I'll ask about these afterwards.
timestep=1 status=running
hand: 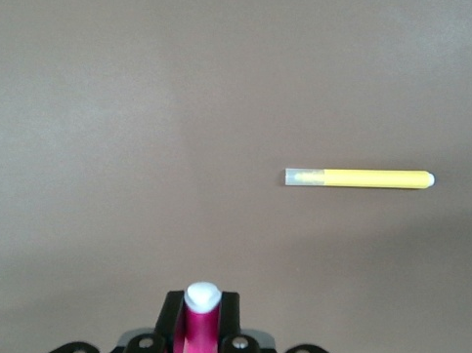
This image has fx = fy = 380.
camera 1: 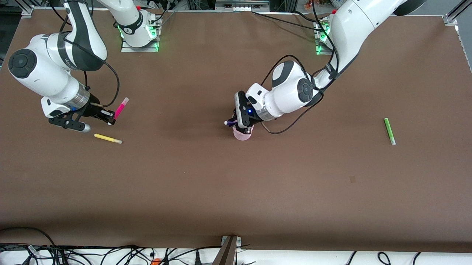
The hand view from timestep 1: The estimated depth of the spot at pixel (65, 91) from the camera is 36 cm.
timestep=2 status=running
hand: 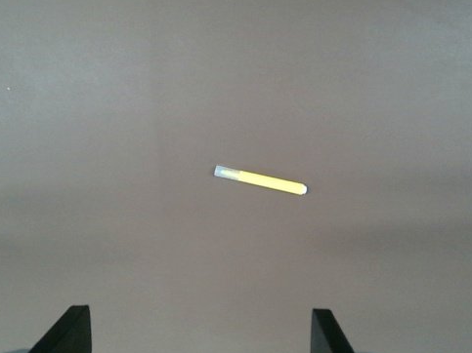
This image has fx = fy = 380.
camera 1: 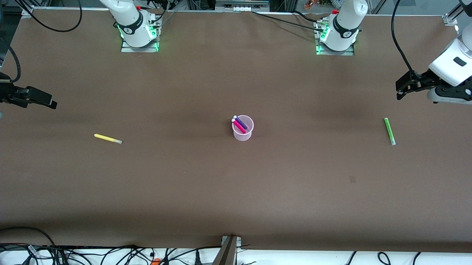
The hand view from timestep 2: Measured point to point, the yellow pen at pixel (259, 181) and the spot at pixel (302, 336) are 26 cm apart.
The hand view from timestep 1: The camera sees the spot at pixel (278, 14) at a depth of 34 cm.
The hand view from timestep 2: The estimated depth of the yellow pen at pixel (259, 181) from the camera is 54 cm.
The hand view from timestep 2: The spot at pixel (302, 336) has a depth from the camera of 59 cm.
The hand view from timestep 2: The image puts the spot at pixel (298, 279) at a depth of 57 cm.
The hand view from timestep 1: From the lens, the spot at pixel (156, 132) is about 36 cm away.
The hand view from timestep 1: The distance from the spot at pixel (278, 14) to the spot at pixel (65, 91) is 22 cm.
